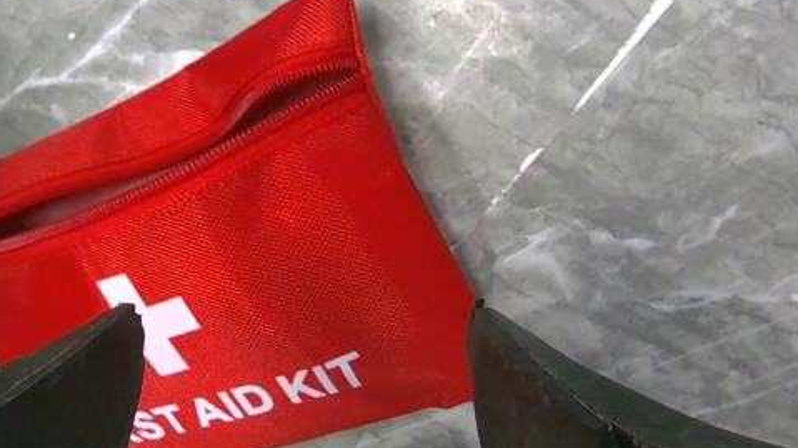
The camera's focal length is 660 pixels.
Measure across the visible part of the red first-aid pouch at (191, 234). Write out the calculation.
Real size ≈ 12.9 cm
Edge pixels: (136, 95), (275, 447)
Apparent size = √((275 − 136)² + (447 − 95)²) = 378 px
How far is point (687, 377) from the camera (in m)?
0.201
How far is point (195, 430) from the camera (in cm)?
21.8
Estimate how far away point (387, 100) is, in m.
0.213
